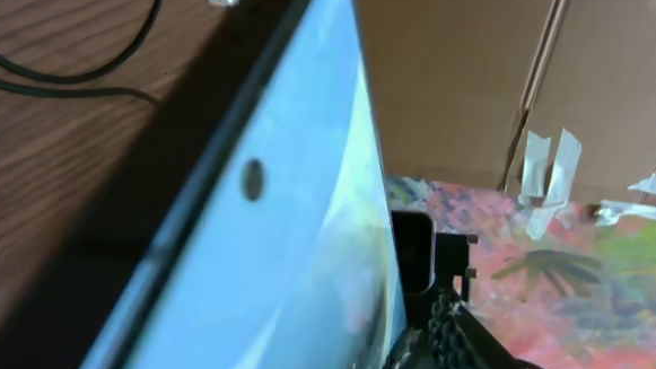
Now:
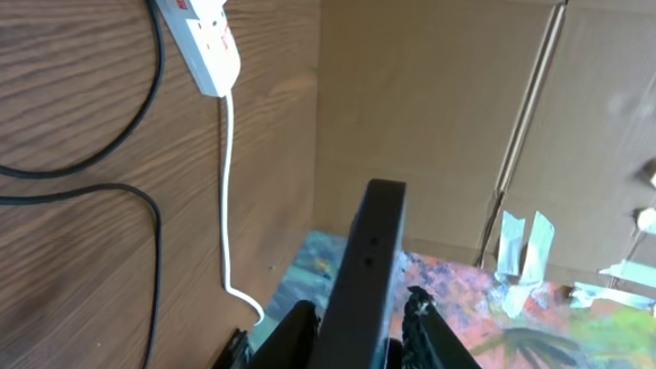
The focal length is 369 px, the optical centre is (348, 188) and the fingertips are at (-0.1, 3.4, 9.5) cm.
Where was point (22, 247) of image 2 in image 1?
[53, 157]
